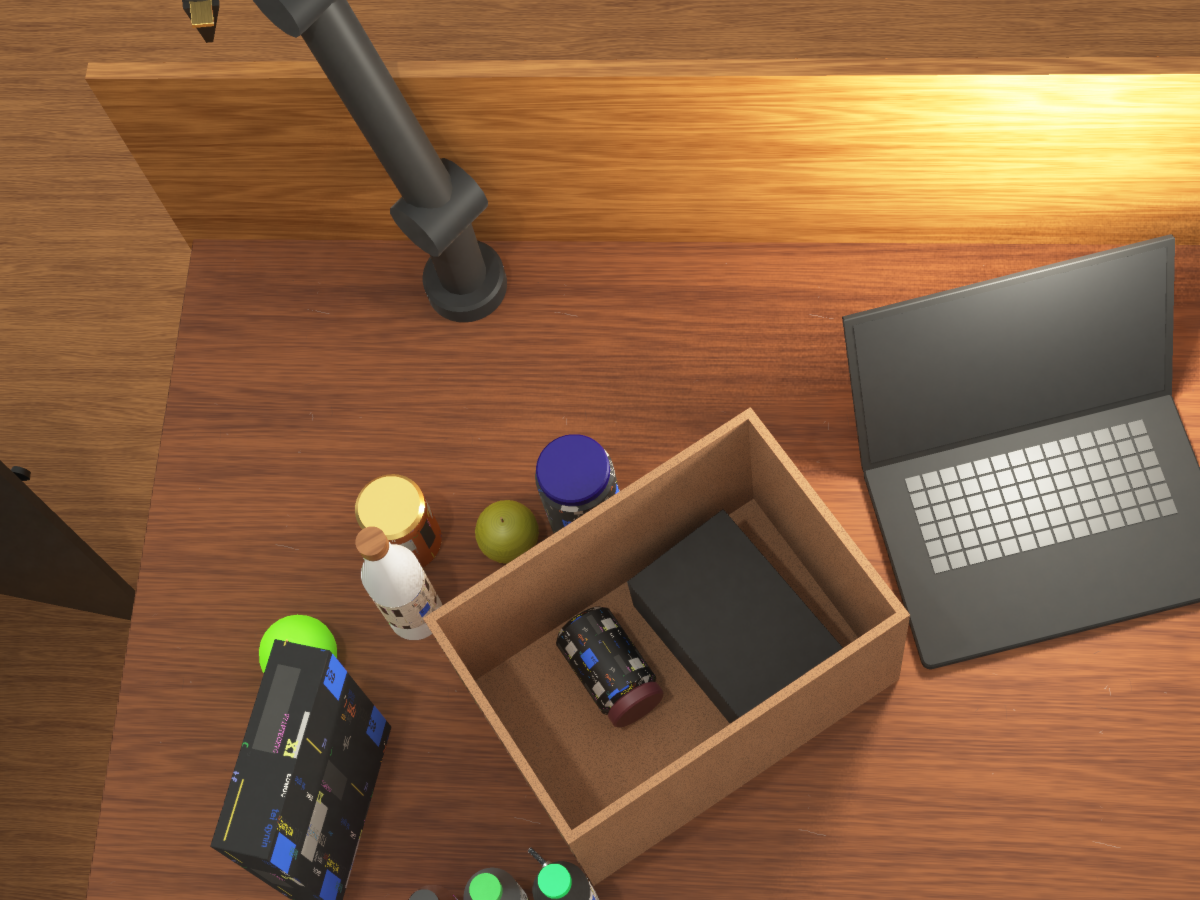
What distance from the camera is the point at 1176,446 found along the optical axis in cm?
200.9

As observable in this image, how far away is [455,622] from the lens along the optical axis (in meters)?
1.830

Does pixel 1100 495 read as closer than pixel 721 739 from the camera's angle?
No

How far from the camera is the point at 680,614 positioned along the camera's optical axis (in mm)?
1915

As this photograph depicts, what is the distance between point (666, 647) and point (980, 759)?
34.2 centimetres

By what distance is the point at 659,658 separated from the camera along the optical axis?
78.16 inches

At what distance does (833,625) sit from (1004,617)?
0.177 meters

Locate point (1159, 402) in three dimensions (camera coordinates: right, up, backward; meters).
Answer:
(0.604, 0.051, -2.030)

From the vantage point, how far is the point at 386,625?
2.033 m

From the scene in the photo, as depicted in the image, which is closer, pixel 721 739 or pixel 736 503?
pixel 721 739

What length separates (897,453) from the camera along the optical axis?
6.640 ft

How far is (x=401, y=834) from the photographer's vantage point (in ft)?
6.376

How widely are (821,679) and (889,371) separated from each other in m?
0.365

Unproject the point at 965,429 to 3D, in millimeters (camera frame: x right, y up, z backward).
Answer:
(392, 22, -2017)

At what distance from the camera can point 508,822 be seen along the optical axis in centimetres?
193.7

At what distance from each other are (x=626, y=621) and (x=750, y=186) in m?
0.492

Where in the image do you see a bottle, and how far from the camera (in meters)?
(562, 883), 1.739 meters
